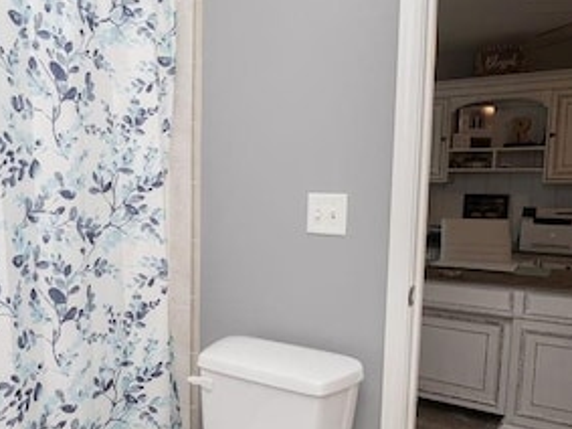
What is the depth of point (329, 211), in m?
1.496
